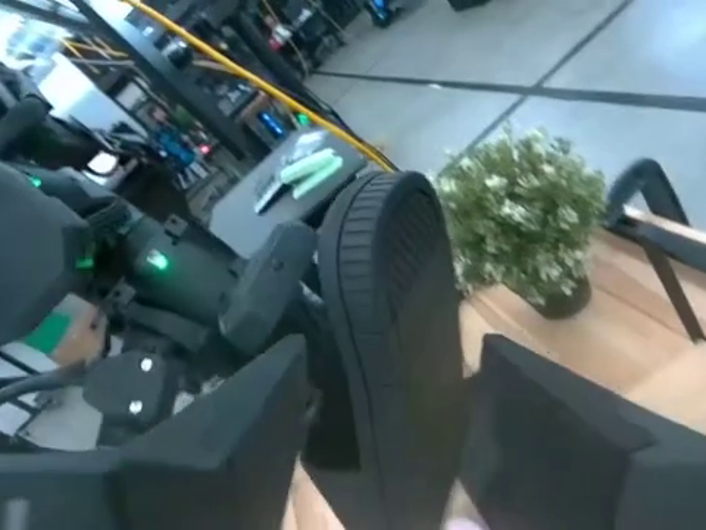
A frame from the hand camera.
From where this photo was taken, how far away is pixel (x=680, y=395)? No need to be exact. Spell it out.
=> fourteen inches
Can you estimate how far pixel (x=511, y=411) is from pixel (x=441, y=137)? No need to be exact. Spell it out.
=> one hundred thirty inches
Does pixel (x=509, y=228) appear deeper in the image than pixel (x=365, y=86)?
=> no
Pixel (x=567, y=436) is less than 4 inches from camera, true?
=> yes
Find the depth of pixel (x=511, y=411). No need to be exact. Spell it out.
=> four inches
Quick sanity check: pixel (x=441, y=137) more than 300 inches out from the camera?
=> no
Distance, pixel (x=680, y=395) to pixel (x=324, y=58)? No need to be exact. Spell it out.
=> two hundred fifty-eight inches
